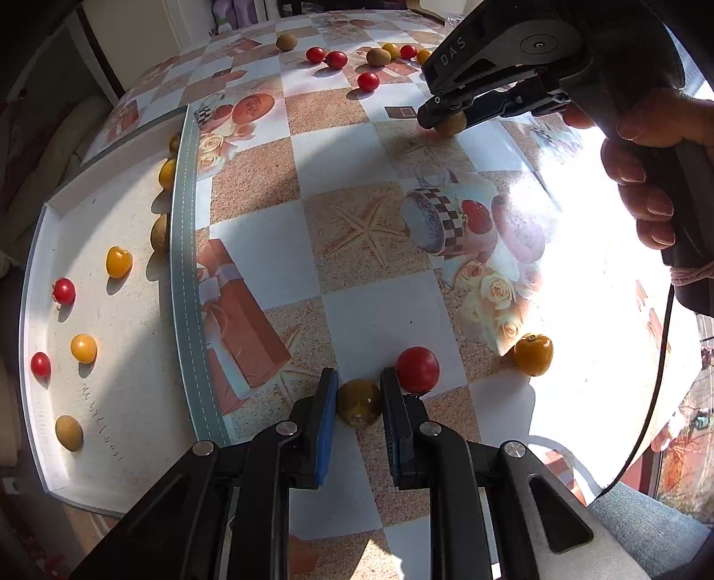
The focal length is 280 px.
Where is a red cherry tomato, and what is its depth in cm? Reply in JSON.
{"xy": [417, 365], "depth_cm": 11.9}
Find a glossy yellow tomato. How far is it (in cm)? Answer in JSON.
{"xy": [534, 349], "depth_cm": 12.0}
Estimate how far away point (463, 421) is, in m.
0.13
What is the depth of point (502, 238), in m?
0.16
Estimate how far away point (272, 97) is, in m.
0.19
